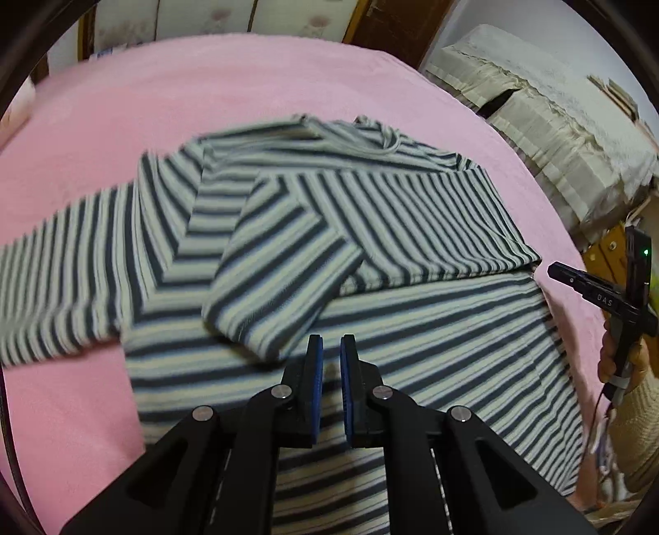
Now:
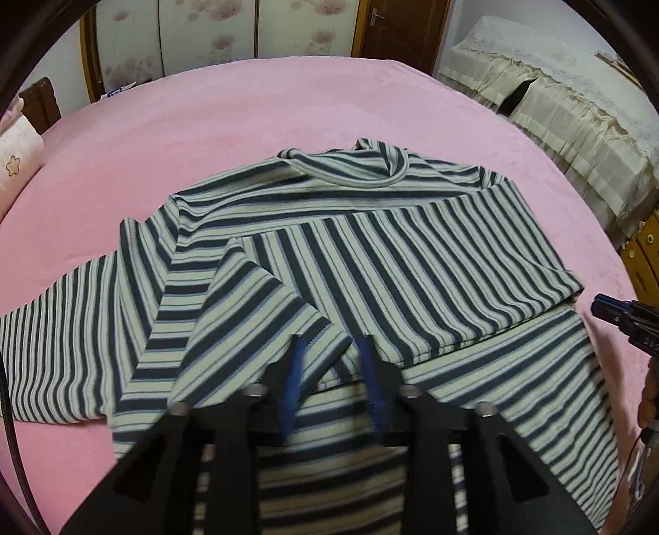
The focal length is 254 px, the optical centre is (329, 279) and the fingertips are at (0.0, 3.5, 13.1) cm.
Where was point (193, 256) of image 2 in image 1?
[221, 186]
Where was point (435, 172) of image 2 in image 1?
[421, 152]
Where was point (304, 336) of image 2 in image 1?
[328, 249]
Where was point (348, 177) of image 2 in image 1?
[352, 144]
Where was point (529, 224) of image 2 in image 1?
[496, 204]
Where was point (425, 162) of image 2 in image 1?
[412, 143]
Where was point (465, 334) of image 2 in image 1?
[447, 269]
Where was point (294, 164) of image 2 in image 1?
[310, 126]
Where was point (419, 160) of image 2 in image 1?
[408, 140]
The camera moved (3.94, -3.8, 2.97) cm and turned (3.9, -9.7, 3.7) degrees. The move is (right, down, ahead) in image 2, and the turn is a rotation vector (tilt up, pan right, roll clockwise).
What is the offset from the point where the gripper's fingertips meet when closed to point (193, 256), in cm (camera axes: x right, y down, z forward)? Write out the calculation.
Same point in image 1: (221, 186)
Lens distortion: noticeable, but triangulation still works here
Without the rotation = (221, 186) rotated by (-3.9, 9.7, -3.7) degrees = (266, 215)
Shift in x = 266 − 193 = 73 px
Pixels from centre = 266 − 329 = -63 px
Depth = (focal length × move right − pixels from centre × move ahead) ÷ shift = (254 × 3.94 − (-63) × 2.97) ÷ 73 = (1000.76 − (-187.11)) ÷ 73 = 1187.87 ÷ 73 = 16.3 cm
Right of the camera ≈ -9.8 cm
Down from the camera ≈ -1.7 cm
From the fingertips = (right, down, depth) − fingertips = (-9.8, -1.7, 16.3) − (0.0, 3.5, 13.1) = (-9.8, -5.2, 3.2) cm
Between the fingers? no
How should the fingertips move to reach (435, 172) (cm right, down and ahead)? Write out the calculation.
Same point in image 1: (421, 152)
Lens distortion: noticeable, but triangulation still works here
Without the rotation = (421, 152) rotated by (-3.9, 9.7, -3.7) degrees = (461, 157)
Shift in x = 461 − 435 = 26 px
Pixels from centre = 461 − 329 = 132 px
Depth = (focal length × move right − pixels from centre × move ahead) ÷ shift = (254 × 3.94 − 132 × 2.97) ÷ 26 = (1000.76 − 392.04) ÷ 26 = 608.72 ÷ 26 = 23.4 cm
Right of the camera ≈ 11.2 cm
Down from the camera ≈ -11.3 cm
From the fingertips = (right, down, depth) − fingertips = (11.2, -11.3, 23.4) − (0.0, 3.5, 13.1) = (11.2, -14.8, 10.3) cm
Between the fingers? no
